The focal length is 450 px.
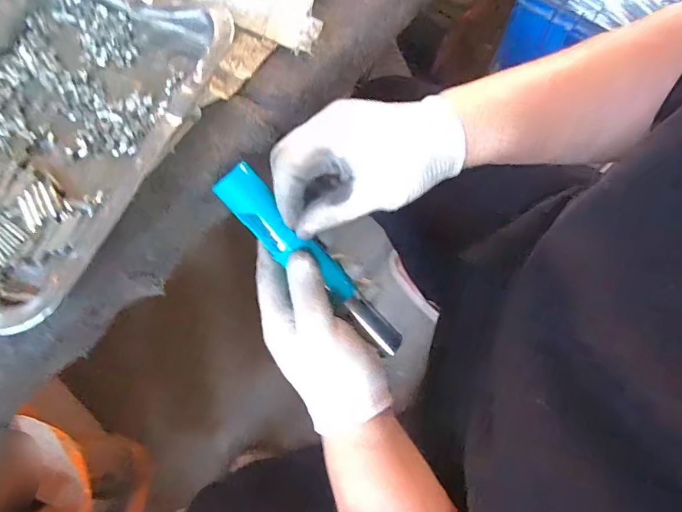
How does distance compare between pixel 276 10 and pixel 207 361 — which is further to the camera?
pixel 207 361

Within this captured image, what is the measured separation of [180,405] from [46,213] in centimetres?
66.1

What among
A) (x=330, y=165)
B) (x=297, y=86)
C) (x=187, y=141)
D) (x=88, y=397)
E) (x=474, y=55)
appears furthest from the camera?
(x=474, y=55)

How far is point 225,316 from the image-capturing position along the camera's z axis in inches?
37.76

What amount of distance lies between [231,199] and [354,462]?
0.613ft

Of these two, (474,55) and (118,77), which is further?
(474,55)

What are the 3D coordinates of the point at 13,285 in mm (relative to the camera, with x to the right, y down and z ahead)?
(-202, 18, 262)

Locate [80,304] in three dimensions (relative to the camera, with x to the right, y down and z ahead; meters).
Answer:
(-0.164, 0.031, 0.271)

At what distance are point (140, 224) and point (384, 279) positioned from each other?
28.52 inches

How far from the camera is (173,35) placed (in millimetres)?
326

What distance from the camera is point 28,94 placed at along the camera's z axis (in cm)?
31.3

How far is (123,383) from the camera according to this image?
0.81m

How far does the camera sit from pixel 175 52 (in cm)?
32.4

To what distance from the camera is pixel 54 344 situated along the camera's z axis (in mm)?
266

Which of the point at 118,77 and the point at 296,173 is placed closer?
the point at 296,173

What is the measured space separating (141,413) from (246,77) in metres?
0.70

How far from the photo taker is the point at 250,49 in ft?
1.11

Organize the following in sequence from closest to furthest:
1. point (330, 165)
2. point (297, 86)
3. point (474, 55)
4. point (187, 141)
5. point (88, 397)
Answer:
point (330, 165) < point (187, 141) < point (297, 86) < point (88, 397) < point (474, 55)

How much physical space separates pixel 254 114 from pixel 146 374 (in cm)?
68.9

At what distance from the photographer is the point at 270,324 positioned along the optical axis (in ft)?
1.02

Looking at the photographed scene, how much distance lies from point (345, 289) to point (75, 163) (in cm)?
20.7

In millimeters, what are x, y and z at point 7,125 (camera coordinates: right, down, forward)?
(-240, -93, 305)

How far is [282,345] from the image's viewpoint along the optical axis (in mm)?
299
